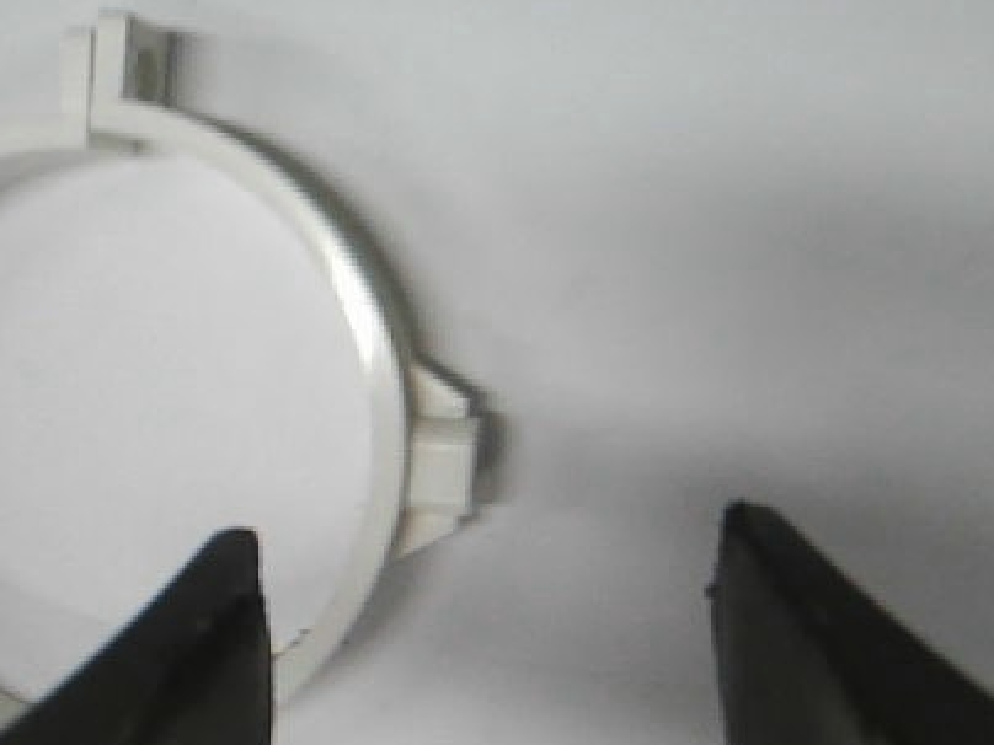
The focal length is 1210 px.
approach-axis distance from the gripper tips to the drainage pipe clamps located at (102,433): 110mm
side shift to align with the drainage pipe clamps located at (102,433): left: 77mm
